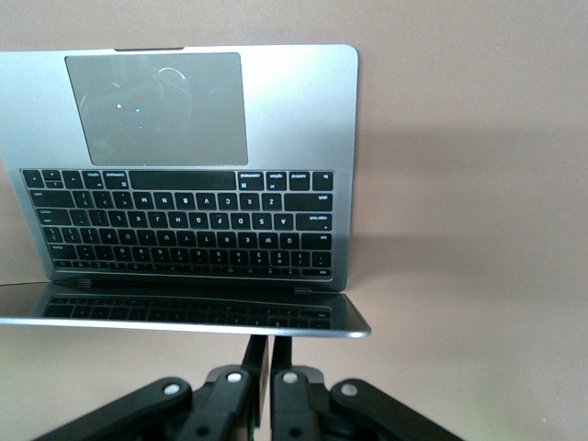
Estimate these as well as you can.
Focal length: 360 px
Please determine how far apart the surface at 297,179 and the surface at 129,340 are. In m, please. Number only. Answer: 0.272
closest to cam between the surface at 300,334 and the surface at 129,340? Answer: surface at 300,334
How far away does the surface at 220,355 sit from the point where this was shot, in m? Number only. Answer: 0.391
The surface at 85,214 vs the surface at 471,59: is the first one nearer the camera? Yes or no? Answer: No
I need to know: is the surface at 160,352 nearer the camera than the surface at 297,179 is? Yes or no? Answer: No
